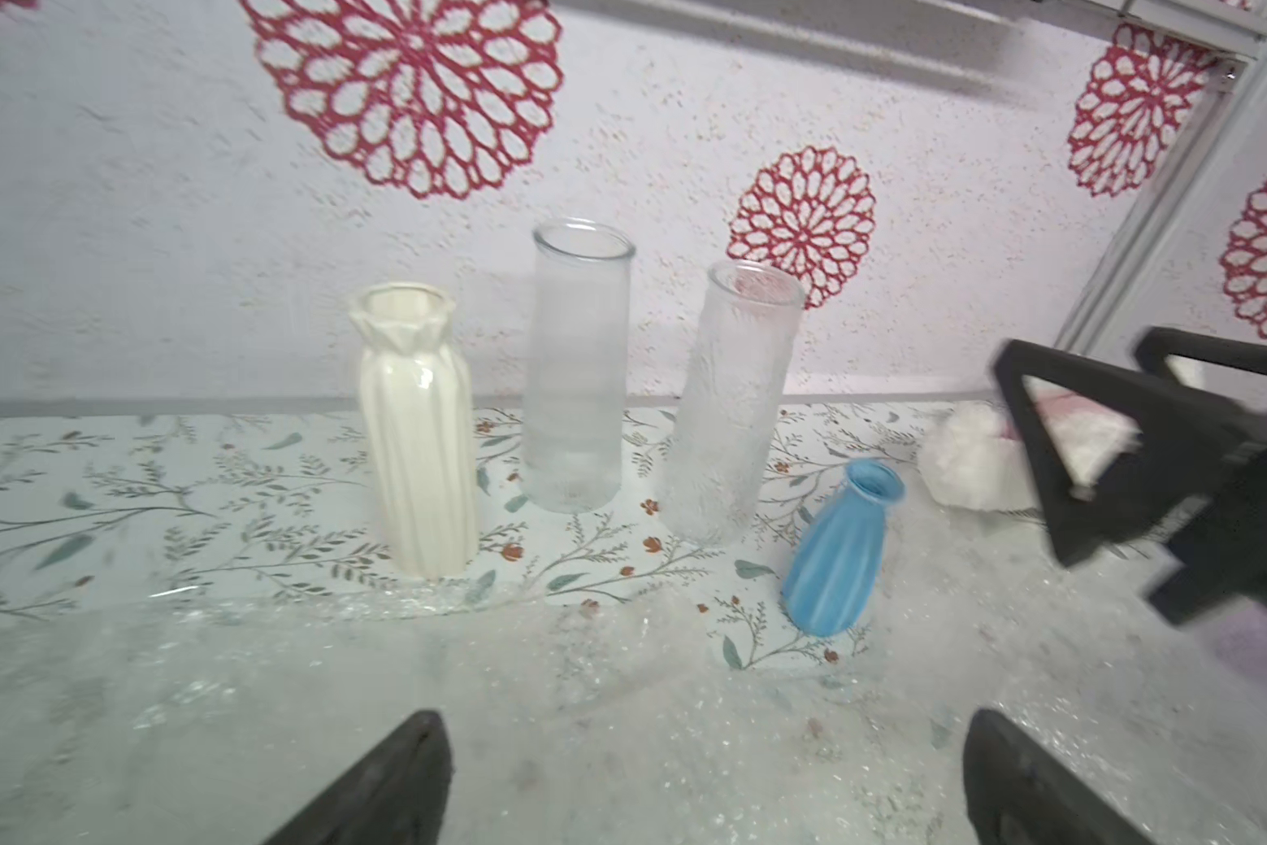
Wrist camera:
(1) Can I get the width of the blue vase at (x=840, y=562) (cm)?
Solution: Close to 5.2 centimeters.
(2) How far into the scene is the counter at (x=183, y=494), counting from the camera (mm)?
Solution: Around 381 millimeters.
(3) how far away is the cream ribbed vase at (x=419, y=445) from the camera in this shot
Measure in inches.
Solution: Somewhere near 11.8 inches.
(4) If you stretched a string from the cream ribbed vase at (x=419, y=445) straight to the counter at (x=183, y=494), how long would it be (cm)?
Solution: Looks like 22.6 centimeters.
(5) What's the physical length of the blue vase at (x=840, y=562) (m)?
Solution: Best guess, 0.126 meters.
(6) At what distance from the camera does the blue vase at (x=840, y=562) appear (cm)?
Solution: 35.6 centimeters, roughly.
